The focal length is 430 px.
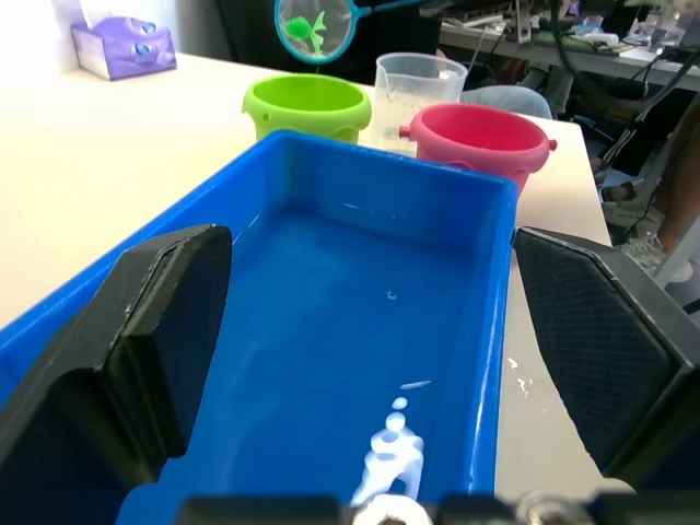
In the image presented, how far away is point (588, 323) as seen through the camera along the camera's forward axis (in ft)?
0.230

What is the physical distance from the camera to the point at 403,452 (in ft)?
0.683

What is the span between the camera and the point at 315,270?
1.086 ft

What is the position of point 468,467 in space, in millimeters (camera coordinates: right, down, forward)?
(40, 72, 149)

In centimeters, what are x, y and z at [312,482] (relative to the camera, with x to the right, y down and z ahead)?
(-1.8, 10.1, 19.5)

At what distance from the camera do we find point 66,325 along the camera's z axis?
0.060 metres

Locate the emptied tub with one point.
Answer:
[361, 361]

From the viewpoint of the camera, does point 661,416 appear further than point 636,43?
No

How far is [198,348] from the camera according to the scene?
0.241 ft

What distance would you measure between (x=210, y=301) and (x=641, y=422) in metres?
0.072

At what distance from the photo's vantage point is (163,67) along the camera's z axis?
750mm

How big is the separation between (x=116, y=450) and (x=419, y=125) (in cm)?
36.2

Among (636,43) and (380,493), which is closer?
(380,493)

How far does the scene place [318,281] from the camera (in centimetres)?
32.1

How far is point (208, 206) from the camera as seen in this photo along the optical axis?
0.926 ft

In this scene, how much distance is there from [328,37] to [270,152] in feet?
0.411

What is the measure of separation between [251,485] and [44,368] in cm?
16.5

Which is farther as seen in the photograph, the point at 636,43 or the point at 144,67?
the point at 636,43
